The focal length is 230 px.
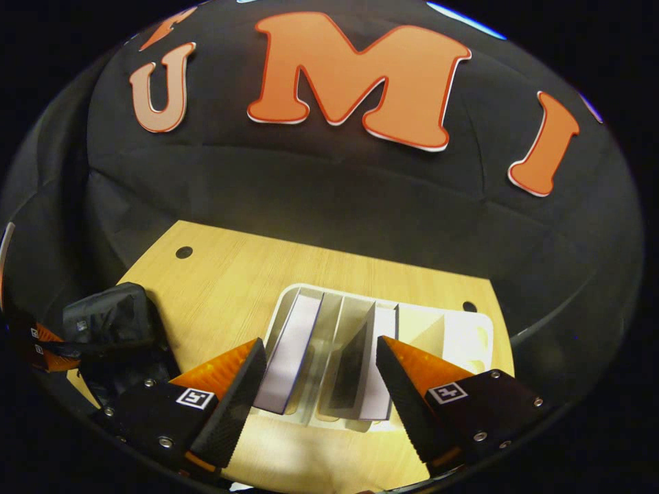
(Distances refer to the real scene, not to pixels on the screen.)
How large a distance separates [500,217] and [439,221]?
0.155 m

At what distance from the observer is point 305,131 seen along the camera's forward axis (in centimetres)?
35.0

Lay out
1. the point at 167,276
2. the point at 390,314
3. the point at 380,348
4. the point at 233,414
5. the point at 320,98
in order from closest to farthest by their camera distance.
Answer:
the point at 233,414 < the point at 380,348 < the point at 390,314 < the point at 320,98 < the point at 167,276

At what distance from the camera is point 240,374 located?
0.308 feet

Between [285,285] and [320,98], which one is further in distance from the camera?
[285,285]

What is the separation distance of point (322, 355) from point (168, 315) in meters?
0.353

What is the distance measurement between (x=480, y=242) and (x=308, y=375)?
51.4cm

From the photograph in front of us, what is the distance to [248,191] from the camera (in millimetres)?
498

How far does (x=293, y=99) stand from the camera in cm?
29.8

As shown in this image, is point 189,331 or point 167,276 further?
point 167,276

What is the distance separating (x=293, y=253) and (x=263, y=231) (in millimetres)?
118

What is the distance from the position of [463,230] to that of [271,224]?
489mm

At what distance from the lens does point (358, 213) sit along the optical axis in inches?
19.28

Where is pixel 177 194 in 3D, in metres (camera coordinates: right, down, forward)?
(-0.458, -0.187, 0.544)

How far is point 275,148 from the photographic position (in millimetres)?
391

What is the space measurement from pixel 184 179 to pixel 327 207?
0.409 meters

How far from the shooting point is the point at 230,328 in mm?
391

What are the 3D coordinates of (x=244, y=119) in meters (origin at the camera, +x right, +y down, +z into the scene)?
(-0.158, -0.284, 0.340)

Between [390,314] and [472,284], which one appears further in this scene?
[472,284]

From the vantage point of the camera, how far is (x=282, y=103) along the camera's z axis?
0.307 meters

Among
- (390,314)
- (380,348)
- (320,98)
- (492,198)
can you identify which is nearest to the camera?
(380,348)

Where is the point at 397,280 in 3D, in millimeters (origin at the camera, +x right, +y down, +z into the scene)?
(177, 96, 546)

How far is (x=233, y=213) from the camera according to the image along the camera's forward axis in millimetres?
574
